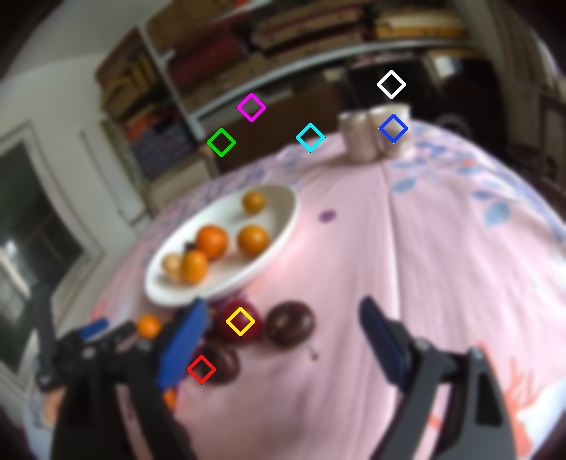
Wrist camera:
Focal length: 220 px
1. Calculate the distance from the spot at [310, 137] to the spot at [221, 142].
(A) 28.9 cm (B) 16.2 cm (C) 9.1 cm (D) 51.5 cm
D
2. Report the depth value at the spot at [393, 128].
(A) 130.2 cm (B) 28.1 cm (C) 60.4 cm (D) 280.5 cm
B
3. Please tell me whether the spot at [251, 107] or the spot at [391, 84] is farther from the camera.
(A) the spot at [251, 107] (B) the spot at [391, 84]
B
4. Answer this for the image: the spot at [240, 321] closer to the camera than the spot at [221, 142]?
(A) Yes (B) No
A
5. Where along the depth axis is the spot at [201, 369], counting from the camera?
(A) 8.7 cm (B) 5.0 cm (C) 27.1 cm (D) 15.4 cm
D
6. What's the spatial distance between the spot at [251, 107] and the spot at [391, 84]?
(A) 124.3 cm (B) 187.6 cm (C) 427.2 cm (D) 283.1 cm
B
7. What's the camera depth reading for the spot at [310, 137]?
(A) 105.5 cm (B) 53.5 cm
A
